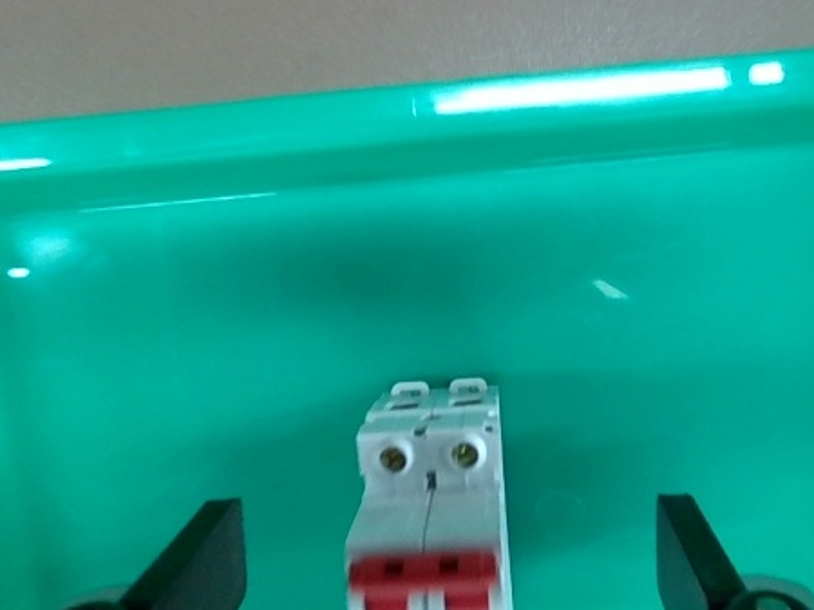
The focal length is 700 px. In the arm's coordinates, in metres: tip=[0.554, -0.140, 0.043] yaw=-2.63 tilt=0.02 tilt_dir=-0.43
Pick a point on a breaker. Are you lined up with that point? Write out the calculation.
Breaker: pixel (429, 540)
Going straight down, the gripper lands at: (450, 509)
Gap right in the picture ≈ -0.005 m
Gap up in the picture ≈ -0.002 m
Picture right, in the arm's axes = (cos(yaw), sin(yaw)) = (cos(-2.63), sin(-2.63)) = (-0.872, -0.490)
Picture up, in the arm's axes = (-sin(yaw), cos(yaw)) = (0.490, -0.872)
Move = gap right * picture right + gap up * picture up = -0.005 * (-0.872, -0.490) + (-0.002) * (0.490, -0.872) = (0.003, 0.004) m
New position = tip + move = (0.554, -0.140) + (0.003, 0.004) = (0.557, -0.136) m
Distance to move = sqrt(0.003^2 + 0.004^2) = 0.005 m
Lined up (within 0.02 m)? 0.005 < 0.02, so yes
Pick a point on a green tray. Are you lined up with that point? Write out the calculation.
Green tray: pixel (728, 268)
Going straight down, the gripper lands at: (450, 509)
Gap right in the picture ≈ 0.080 m
Gap up in the picture ≈ 0.050 m
Picture right, in the arm's axes = (cos(yaw), sin(yaw)) = (cos(-2.63), sin(-2.63)) = (-0.872, -0.490)
Picture up, in the arm's axes = (-sin(yaw), cos(yaw)) = (0.490, -0.872)
Move = gap right * picture right + gap up * picture up = 0.080 * (-0.872, -0.490) + 0.050 * (0.490, -0.872) = (-0.045, -0.083) m
New position = tip + move = (0.554, -0.140) + (-0.045, -0.083) = (0.509, -0.223) m
Distance to move = sqrt((-0.045)^2 + (-0.083)^2) = 0.094 m
Lined up (within 0.02 m)? 0.094 >= 0.02, so no
